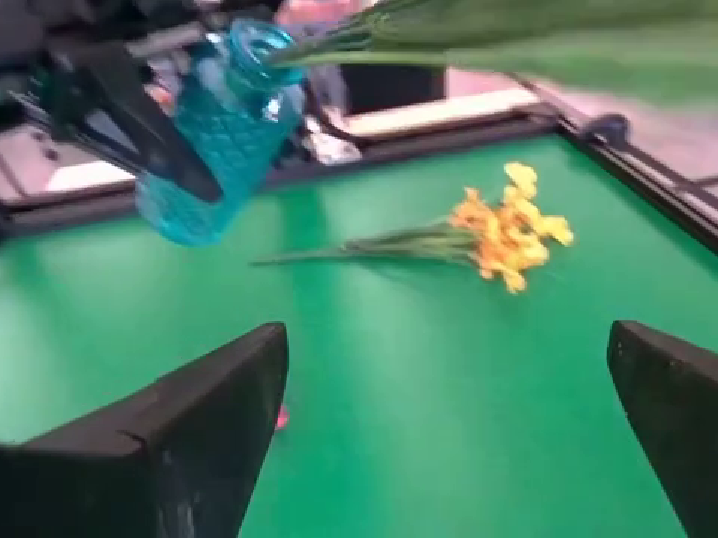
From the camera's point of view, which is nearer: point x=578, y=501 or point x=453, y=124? Point x=578, y=501
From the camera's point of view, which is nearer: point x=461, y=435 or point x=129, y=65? Point x=129, y=65
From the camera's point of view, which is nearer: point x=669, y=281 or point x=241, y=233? Point x=669, y=281
